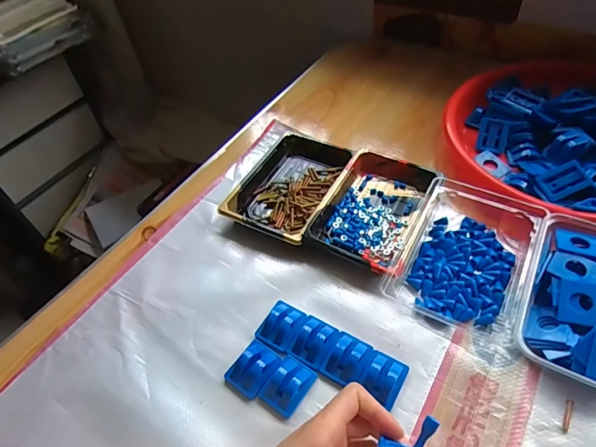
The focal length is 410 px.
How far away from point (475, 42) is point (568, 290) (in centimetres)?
49.0

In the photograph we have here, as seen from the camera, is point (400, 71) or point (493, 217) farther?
point (400, 71)

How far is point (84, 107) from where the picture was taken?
3.647 feet

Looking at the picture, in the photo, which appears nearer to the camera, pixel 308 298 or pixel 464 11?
pixel 308 298

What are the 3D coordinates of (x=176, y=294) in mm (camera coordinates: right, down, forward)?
(-127, 74, 434)

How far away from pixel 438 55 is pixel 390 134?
0.240 meters

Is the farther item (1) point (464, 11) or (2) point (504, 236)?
(1) point (464, 11)

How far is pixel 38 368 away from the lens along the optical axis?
39.2cm

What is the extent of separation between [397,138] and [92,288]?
17.01 inches

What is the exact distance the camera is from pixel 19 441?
35.1 centimetres

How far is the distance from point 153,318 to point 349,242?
0.219 metres

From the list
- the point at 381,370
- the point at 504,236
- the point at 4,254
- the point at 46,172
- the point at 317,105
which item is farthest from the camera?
the point at 4,254

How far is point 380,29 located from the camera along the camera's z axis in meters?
0.767

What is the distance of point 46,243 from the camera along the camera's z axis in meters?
1.106

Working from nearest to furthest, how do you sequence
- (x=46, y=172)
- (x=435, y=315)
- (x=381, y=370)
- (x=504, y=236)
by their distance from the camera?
1. (x=381, y=370)
2. (x=435, y=315)
3. (x=504, y=236)
4. (x=46, y=172)

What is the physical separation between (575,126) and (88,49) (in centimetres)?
105.1

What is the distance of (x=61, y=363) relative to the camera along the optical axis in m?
0.391

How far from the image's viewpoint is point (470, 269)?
0.420 meters

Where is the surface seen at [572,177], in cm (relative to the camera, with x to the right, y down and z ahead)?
(30.1, -5.0, 45.6)

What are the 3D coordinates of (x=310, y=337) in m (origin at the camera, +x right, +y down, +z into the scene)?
(0.011, 0.104, 0.377)

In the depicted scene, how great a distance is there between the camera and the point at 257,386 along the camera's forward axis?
0.357 metres

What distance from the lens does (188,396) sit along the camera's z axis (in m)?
0.364

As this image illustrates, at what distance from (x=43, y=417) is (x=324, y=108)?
0.517m
